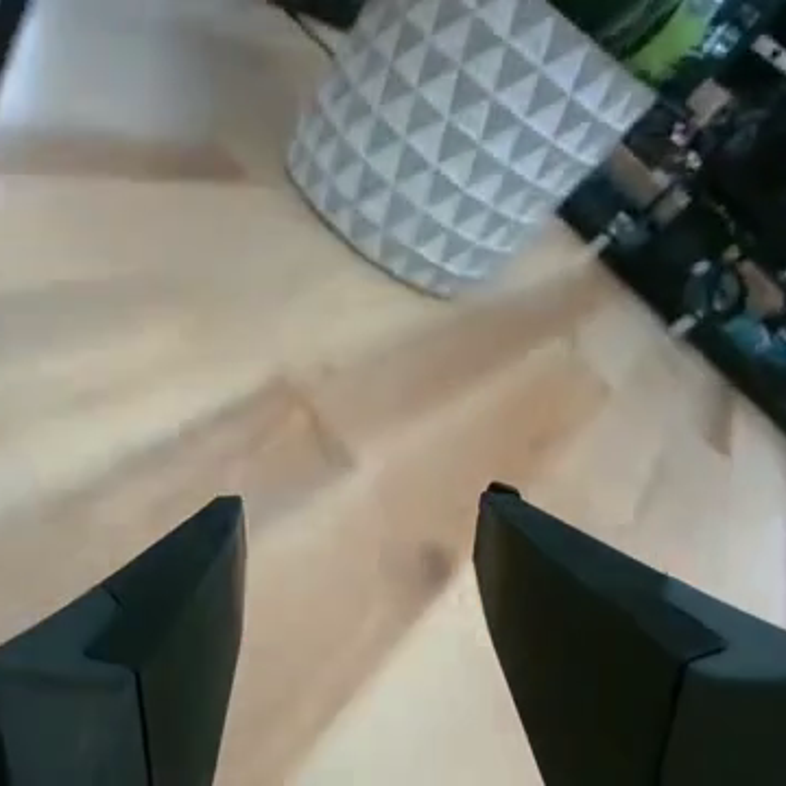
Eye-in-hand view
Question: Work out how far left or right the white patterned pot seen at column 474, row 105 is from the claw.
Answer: Right: 6.5cm

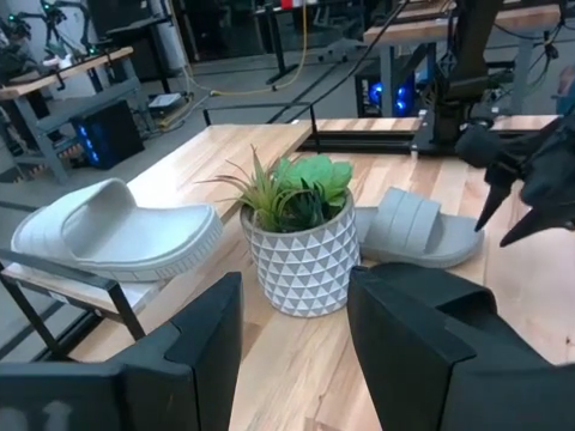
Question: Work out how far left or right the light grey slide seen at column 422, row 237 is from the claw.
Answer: Right: 19.5cm

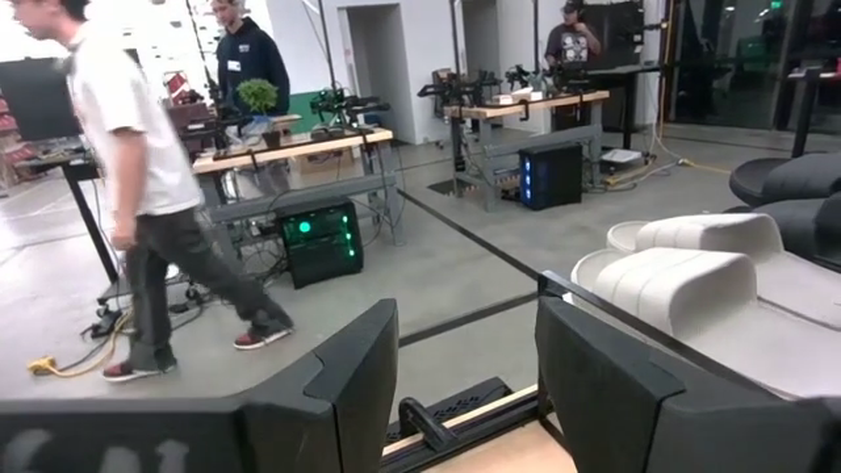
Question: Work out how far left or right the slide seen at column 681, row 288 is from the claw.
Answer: Right: 16.7cm

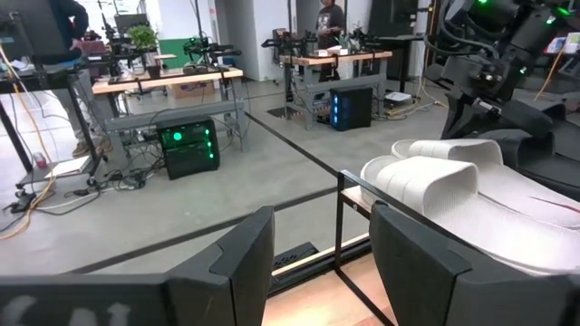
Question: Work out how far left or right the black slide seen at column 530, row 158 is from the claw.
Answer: Right: 31.4cm

